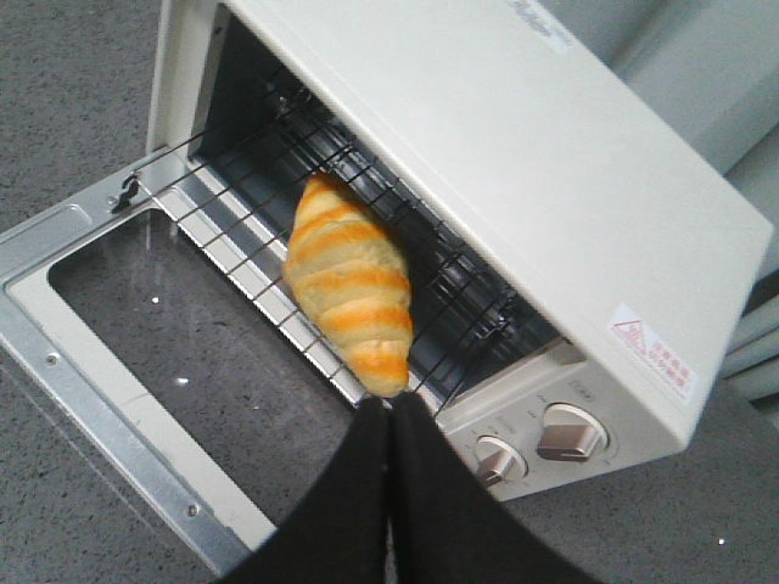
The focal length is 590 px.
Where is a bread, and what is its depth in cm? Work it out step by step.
Pixel: (345, 268)
Edge pixels: (312, 320), (398, 249)
Span in the image = √((398 - 312)² + (320 - 249)²) = 112 px
Real span ≈ 7.0 cm
Depth = focal length × real span / span in the image = 590 × 7.0 / 112 = 36.9 cm
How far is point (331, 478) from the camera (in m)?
0.082
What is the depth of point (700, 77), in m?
0.490
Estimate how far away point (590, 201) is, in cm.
34.2
